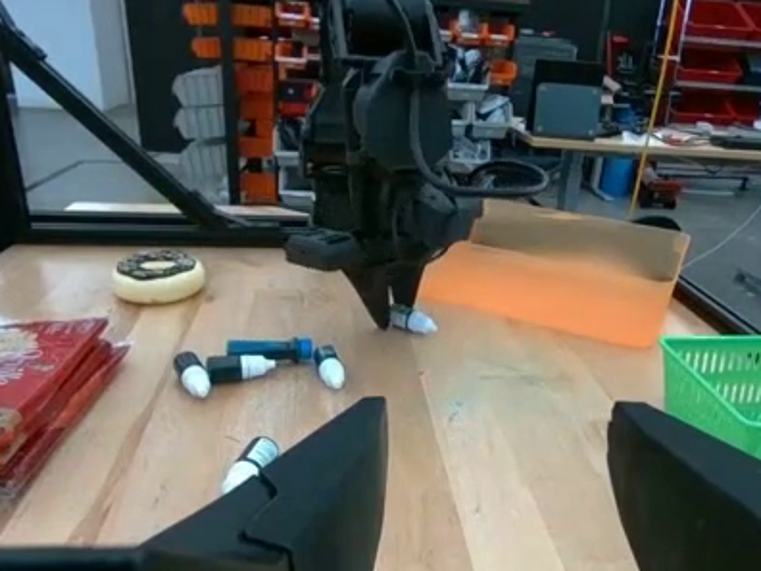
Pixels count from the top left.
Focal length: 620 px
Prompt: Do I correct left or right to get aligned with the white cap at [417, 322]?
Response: left

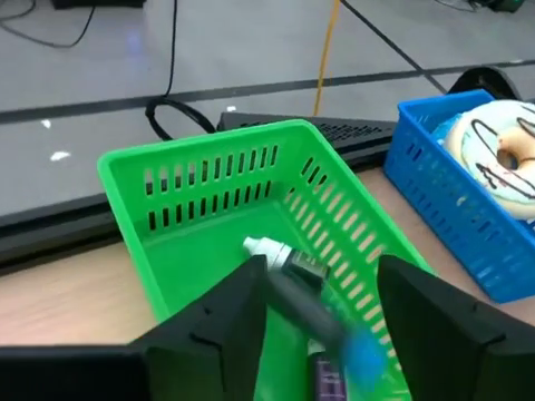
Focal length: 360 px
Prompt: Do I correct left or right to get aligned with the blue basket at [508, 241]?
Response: right

